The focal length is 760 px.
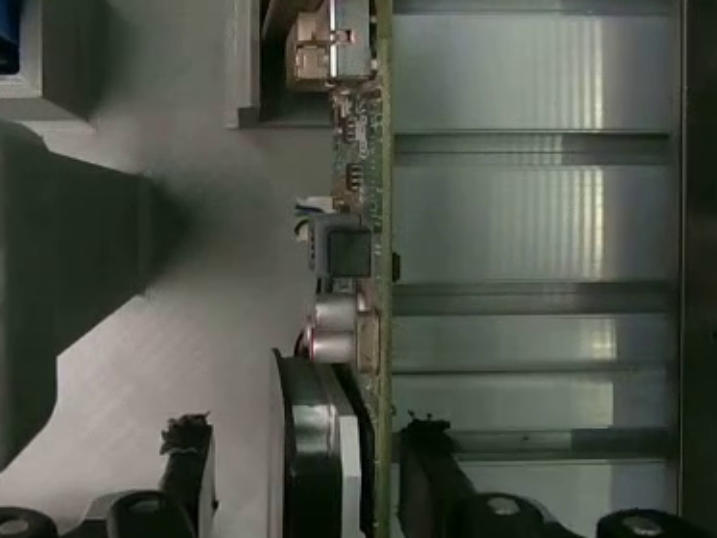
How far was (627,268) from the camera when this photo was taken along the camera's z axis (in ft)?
0.70

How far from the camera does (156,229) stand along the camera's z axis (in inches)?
7.50

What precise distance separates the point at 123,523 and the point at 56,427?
10.7 centimetres

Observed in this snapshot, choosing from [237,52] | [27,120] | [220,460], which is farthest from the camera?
[220,460]

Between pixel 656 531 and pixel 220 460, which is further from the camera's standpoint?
pixel 220 460

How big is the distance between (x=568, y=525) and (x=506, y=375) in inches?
1.76

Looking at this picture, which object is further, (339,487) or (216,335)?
(216,335)

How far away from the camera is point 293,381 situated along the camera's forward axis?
135 millimetres

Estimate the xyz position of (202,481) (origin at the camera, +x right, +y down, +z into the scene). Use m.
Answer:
(-0.026, 0.035, 0.125)

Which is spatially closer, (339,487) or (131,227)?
(339,487)

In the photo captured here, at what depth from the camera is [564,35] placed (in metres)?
0.20

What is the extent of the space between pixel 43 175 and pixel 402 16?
154 mm

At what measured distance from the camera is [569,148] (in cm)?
20.8

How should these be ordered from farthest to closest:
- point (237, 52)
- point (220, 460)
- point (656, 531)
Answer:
point (220, 460)
point (237, 52)
point (656, 531)

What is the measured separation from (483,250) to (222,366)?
76mm

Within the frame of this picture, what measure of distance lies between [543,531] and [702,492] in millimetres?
116

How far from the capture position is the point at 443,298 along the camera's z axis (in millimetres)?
208

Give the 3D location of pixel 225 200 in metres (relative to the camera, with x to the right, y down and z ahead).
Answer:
(-0.034, -0.018, 0.192)

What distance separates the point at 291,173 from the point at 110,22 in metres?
0.06

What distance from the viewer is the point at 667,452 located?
214mm

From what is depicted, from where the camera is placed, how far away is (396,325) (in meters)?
0.21

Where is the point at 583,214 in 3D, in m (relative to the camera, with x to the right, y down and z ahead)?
(0.060, -0.015, 0.210)

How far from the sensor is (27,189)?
0.192ft
